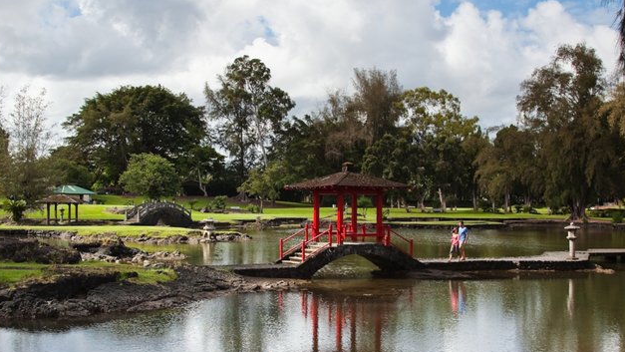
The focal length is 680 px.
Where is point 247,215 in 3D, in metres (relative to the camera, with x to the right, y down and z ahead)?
(-5.41, 3.33, 56.02)

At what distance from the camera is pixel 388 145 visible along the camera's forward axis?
2542 inches

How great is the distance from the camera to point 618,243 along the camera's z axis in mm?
38189

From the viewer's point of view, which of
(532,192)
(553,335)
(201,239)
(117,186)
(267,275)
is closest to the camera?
(553,335)

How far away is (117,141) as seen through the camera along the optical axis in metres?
74.0

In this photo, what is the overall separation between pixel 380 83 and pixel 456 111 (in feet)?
28.7

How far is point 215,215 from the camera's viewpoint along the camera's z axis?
5531cm

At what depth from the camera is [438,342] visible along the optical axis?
44.0 feet

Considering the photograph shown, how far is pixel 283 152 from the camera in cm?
7801

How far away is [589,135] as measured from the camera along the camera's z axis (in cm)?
5297

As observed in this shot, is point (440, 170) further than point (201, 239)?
Yes

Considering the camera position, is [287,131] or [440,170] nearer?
[440,170]

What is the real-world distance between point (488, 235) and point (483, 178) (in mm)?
17345

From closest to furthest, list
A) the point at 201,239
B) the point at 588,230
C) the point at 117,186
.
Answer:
the point at 201,239
the point at 588,230
the point at 117,186

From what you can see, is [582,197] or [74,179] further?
[74,179]

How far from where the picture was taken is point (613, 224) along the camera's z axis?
54766 mm

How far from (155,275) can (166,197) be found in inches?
1648

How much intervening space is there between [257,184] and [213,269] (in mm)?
44129

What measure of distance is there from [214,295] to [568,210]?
57544 mm

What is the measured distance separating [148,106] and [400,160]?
2932 cm

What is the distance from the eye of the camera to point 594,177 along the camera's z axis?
53.6 metres

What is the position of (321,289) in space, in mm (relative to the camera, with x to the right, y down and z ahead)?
(270, 3509, 20724)

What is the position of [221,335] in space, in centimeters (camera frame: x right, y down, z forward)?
(-189, 332, 1390)
